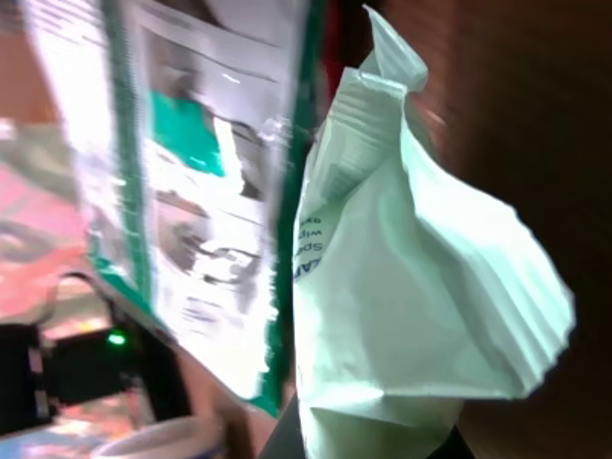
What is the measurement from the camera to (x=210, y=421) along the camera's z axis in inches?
13.04

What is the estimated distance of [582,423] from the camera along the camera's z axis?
0.287 feet

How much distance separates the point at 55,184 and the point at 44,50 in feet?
2.77

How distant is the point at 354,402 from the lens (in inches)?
2.58

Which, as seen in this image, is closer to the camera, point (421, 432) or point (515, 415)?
point (421, 432)

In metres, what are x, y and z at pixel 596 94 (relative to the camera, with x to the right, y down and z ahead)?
(0.048, -0.022, 0.077)

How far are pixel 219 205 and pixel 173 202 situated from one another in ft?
0.08

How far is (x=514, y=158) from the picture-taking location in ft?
0.31

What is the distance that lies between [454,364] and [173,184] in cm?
13.0

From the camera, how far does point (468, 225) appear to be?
0.239ft

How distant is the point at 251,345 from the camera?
0.626ft

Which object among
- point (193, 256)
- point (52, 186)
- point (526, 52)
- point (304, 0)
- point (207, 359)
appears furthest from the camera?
point (52, 186)

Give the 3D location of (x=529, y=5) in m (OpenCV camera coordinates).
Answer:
(0.041, -0.041, 0.086)

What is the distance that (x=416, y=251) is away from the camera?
0.247ft

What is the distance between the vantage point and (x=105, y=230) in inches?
9.10

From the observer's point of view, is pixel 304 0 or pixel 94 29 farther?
pixel 94 29

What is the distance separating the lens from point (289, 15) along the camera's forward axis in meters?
0.11

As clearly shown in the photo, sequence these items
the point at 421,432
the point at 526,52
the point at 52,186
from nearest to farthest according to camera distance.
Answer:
the point at 421,432 < the point at 526,52 < the point at 52,186

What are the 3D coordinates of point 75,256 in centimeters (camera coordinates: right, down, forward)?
(-47.6, 5.5, 107.8)

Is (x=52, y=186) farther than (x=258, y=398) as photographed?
Yes

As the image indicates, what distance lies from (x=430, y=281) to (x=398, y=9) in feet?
0.25

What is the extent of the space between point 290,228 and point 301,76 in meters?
0.05

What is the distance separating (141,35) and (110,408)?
395 millimetres
